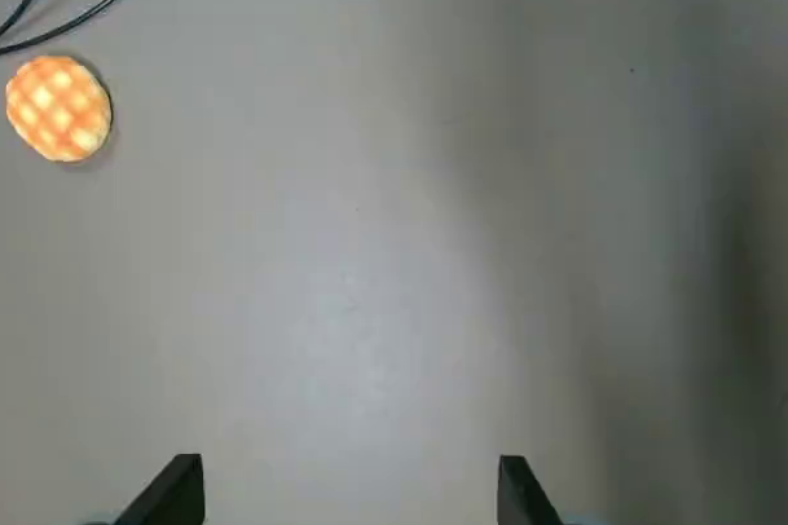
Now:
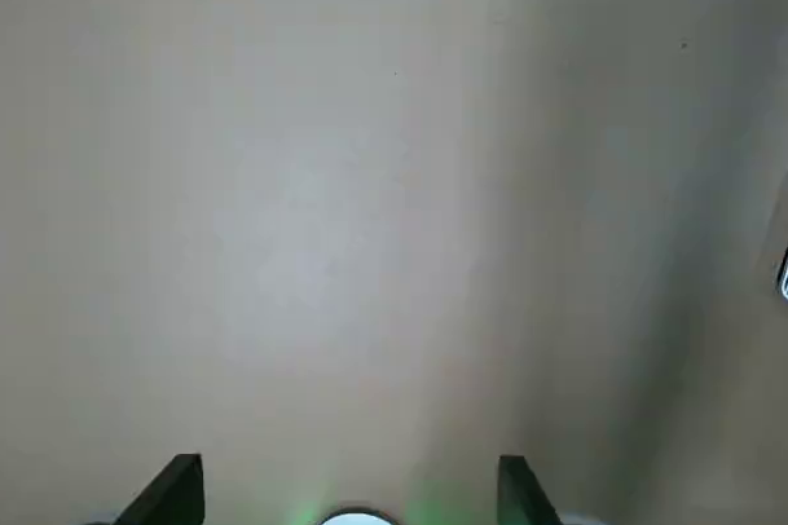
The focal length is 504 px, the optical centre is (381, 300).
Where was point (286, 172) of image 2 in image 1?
[291, 339]
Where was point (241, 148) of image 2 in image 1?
[240, 333]
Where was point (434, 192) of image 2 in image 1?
[440, 303]
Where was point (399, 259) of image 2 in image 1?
[432, 379]
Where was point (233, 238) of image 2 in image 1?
[265, 419]
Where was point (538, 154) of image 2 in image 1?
[529, 227]
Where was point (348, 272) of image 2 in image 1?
[388, 410]
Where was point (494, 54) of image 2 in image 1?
[445, 154]
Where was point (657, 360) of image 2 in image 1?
[748, 378]
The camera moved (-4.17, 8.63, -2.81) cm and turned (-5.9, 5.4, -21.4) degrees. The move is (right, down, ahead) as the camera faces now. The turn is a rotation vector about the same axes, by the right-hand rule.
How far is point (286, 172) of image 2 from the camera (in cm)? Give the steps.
In image 1: (291, 339)
Lens distortion: small
With the camera's turn undone = (291, 339) rotated by (5.9, -5.4, 21.4) degrees = (243, 243)
Disparity in y = 243 - 172 = 71 px
Pixels from centre = 243 - 300 = -57 px
Depth = (focal length × move down - pixels from centre × move ahead) / disparity = (504 × 8.63 - (-57) × (-2.81)) / 71 = (4349.52 - 160.17) / 71 = 4189.35 / 71 = 59.0 cm
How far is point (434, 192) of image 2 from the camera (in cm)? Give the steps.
In image 1: (440, 303)
Lens distortion: small
With the camera's turn undone = (440, 303) rotated by (5.9, -5.4, 21.4) degrees = (398, 265)
Disparity in y = 265 - 192 = 73 px
Pixels from centre = 265 - 300 = -35 px
Depth = (focal length × move down - pixels from centre × move ahead) / disparity = (504 × 8.63 - (-35) × (-2.81)) / 73 = (4349.52 - 98.35) / 73 = 4251.17 / 73 = 58.2 cm
